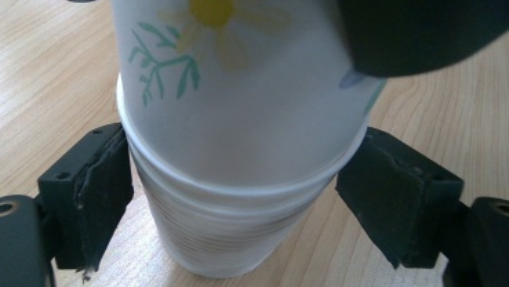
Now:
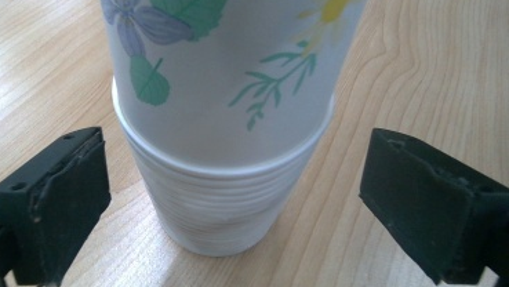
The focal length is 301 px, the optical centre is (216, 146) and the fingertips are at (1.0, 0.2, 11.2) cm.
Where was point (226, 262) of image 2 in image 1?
[227, 284]
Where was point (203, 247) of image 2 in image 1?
[204, 267]
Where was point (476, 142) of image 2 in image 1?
[473, 164]
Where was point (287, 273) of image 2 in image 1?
out of view
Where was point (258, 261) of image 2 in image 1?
[259, 282]
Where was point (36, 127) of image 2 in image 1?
[35, 138]
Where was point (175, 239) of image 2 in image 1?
[176, 258]
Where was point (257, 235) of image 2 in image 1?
[258, 257]
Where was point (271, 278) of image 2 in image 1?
out of view
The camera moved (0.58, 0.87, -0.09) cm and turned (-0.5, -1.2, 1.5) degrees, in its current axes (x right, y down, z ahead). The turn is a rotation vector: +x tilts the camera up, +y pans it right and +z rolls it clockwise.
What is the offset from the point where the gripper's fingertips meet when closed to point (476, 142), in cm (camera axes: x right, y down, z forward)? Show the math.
Same point in image 1: (473, 164)
Lens distortion: small
Without the rotation = (473, 164) rotated by (0.5, 1.2, -1.5) degrees = (484, 155)
Shift in y = 155 − 142 = 13 px
Pixels from centre = 155 − 146 = 9 px
Depth = (focal length × move down − pixels from centre × move ahead) / shift = (301 × 0.87 − 9 × (-0.09)) / 13 = (261.87 − (-0.81)) / 13 = 262.68 / 13 = 20.2 cm
Right of the camera ≈ 17.7 cm
Down from the camera ≈ -0.3 cm
From the fingertips = (right, down, depth) − fingertips = (17.7, -0.3, 20.2) − (1.0, 0.2, 11.2) = (16.7, -0.5, 9.0) cm
Would closing now pinch that exact spot? no
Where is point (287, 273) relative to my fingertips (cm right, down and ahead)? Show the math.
Same point in image 1: out of view, so can't triangulate
Depth ≈ 15.9 cm
Right of the camera = (x − centre x) × depth / focal length = (287 − 216) × 15.9 / 301 = 3.8 cm
Down from the camera = (y − centre y) × depth / focal length = (273 − 146) × 15.9 / 301 = 6.7 cm
From the fingertips = (right, down, depth) − fingertips = (3.8, 6.7, 15.9) − (1.0, 0.2, 11.2) = (2.8, 6.5, 4.7) cm
Would closing now pinch that exact spot? no
